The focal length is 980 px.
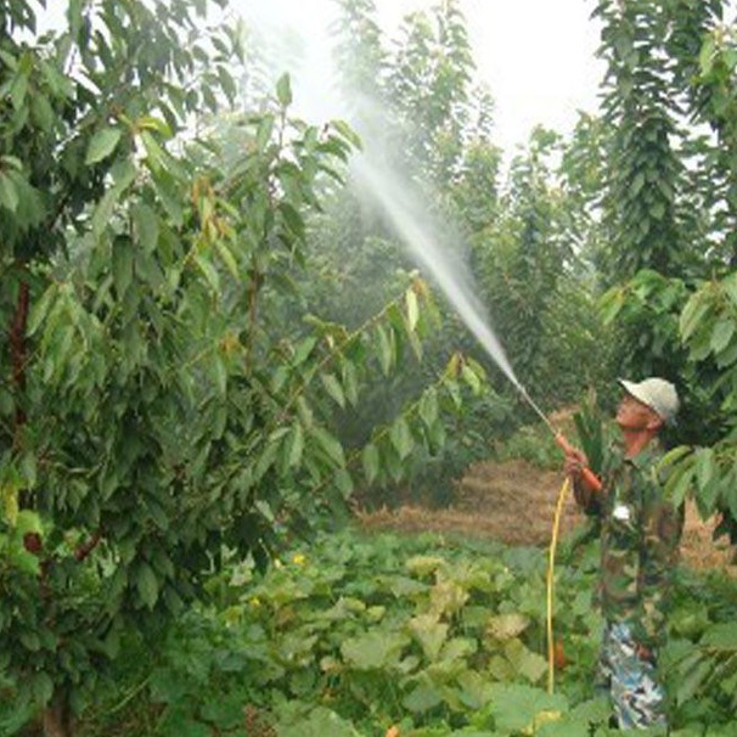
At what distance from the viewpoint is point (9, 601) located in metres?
3.82

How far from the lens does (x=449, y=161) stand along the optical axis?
38.0ft

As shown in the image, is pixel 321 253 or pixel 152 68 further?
pixel 321 253

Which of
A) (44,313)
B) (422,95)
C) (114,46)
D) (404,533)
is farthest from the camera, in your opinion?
(422,95)

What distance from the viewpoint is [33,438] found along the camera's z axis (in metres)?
3.80

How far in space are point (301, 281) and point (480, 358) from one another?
9.45 feet

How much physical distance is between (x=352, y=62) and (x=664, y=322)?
584 centimetres

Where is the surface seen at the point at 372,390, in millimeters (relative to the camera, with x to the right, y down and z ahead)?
(40, 210, 9155)

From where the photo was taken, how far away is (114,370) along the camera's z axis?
347cm

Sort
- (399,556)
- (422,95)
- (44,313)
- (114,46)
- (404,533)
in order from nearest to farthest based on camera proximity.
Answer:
(44,313)
(114,46)
(399,556)
(404,533)
(422,95)

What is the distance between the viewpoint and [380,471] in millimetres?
3947

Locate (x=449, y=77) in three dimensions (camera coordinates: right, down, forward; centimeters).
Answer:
(91, -328, 1108)

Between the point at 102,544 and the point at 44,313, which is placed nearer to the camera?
the point at 44,313

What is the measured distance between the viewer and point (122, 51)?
154 inches

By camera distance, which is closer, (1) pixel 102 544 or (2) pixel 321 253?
(1) pixel 102 544

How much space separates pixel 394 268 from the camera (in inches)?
374

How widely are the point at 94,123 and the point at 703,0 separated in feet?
15.6

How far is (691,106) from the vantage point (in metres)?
6.86

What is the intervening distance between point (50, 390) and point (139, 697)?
1.92m

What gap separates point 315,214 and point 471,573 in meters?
5.51

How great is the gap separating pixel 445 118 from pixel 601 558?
8045 millimetres

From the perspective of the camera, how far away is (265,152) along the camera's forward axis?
12.1 ft

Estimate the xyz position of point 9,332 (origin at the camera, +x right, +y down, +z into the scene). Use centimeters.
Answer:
(-148, -15, 407)
